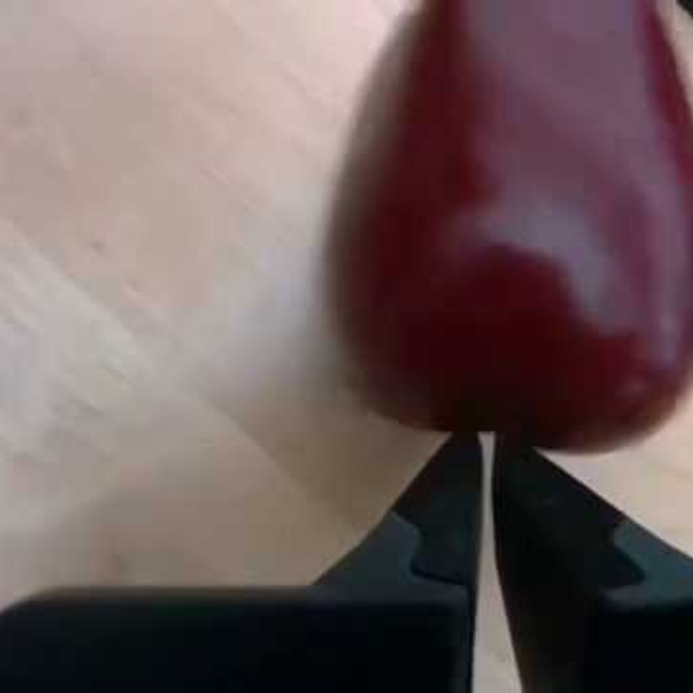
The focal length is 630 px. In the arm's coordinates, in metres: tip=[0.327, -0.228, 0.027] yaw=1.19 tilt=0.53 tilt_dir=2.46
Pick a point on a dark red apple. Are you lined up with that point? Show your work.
Dark red apple: pixel (520, 253)
Going straight down, the gripper lands at: (456, 450)
Error right in the image ≈ -0.002 m
Error up in the image ≈ 0.029 m
Image right, in the arm's axes = (cos(yaw), sin(yaw)) = (cos(1.19), sin(1.19)) = (0.372, 0.928)
Image up, in the arm's axes = (-sin(yaw), cos(yaw)) = (-0.928, 0.372)
Move = error right × image right + error up × image up = -0.002 × (0.372, 0.928) + 0.029 × (-0.928, 0.372) = (-0.028, 0.009) m
Target = tip + move = (0.327, -0.228) + (-0.028, 0.009) = (0.299, -0.219) m
Length of the move = √((-0.028)² + 0.009²) = 0.029 m
Lined up (within 0.02 m)? 0.029 ≥ 0.02, so no
